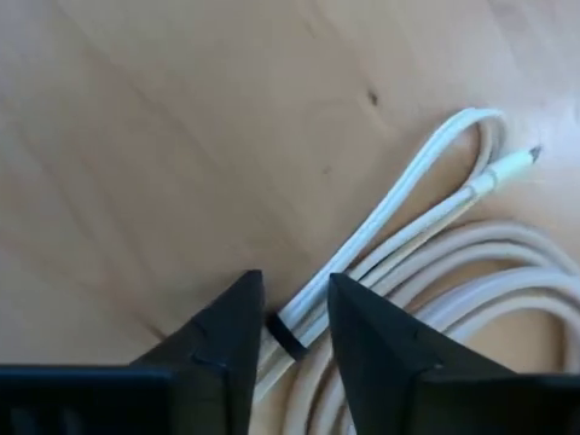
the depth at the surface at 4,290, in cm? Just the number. 7
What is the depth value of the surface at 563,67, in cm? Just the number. 13
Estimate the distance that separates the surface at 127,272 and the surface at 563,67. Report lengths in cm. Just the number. 14
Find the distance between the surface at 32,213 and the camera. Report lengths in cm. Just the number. 7
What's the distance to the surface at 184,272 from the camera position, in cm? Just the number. 9
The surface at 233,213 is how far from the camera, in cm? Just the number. 9
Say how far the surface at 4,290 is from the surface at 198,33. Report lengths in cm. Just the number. 6
